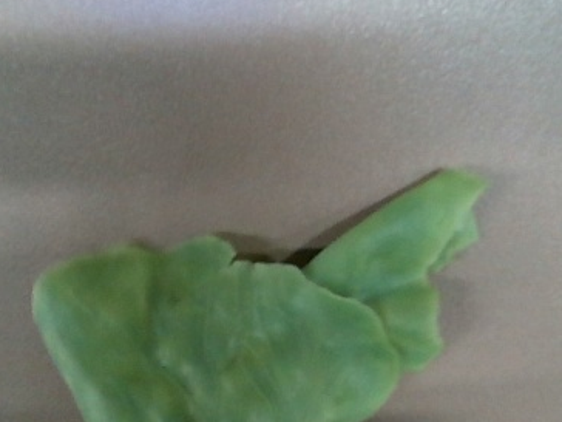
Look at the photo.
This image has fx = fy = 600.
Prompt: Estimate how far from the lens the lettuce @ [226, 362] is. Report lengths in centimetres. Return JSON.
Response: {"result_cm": 12.1}

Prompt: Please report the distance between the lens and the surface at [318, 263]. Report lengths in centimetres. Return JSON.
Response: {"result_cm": 12.7}

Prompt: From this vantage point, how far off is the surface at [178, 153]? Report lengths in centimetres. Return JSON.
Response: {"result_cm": 13.0}

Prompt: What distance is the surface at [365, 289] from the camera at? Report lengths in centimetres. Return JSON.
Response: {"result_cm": 12.6}

